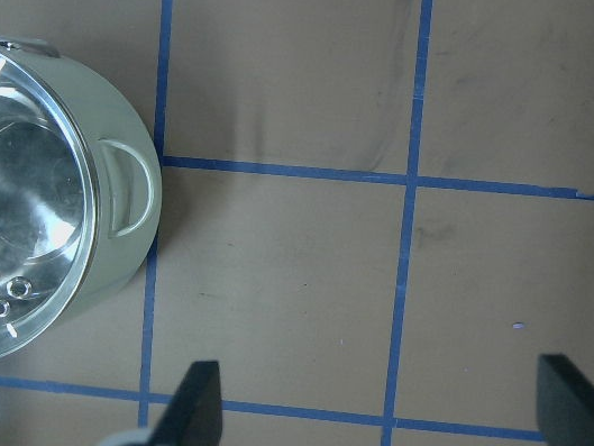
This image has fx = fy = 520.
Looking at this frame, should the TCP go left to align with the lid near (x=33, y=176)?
Yes.
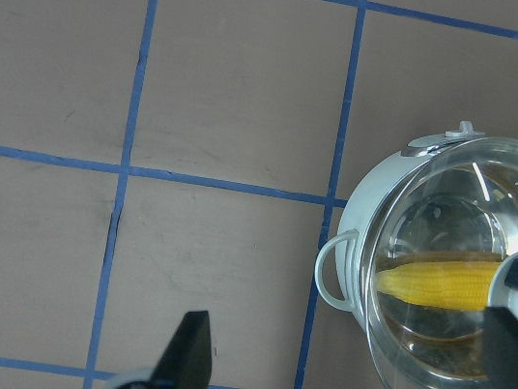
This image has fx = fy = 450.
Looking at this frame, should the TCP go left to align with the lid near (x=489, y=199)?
No.
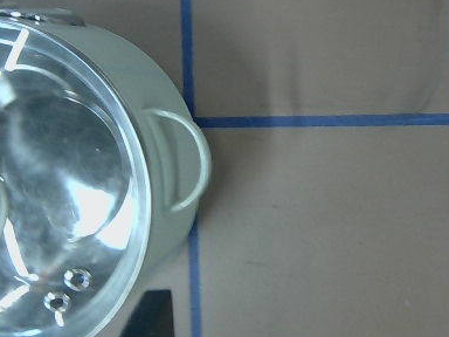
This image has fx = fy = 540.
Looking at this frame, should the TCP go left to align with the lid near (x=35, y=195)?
Yes.
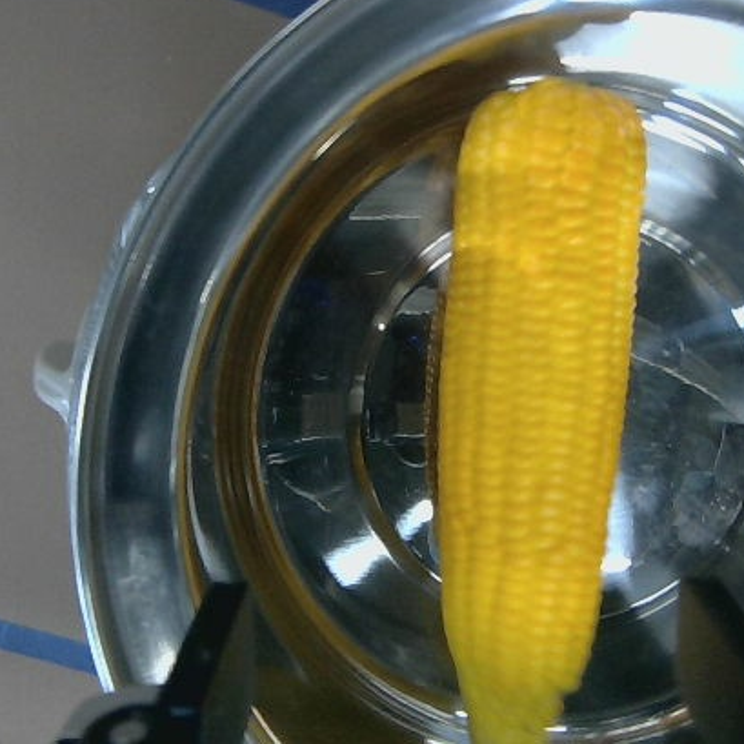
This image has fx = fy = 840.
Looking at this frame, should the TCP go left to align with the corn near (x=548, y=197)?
No.
